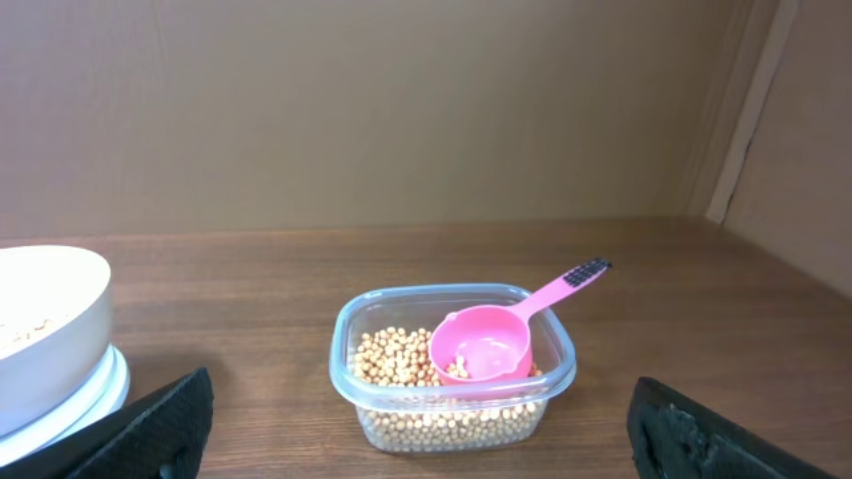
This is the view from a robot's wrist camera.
How much does the wrist need to advance for the fingertips to be even with the pink scoop?
Answer:
20.2 cm
Which way, and how far, should the hand shift sideways to be centered on the pink scoop?
Answer:
right 4.5 cm
Is the bowl near (x=55, y=277) less than 20 cm from where the fingers end? True or false?
Answer:
false
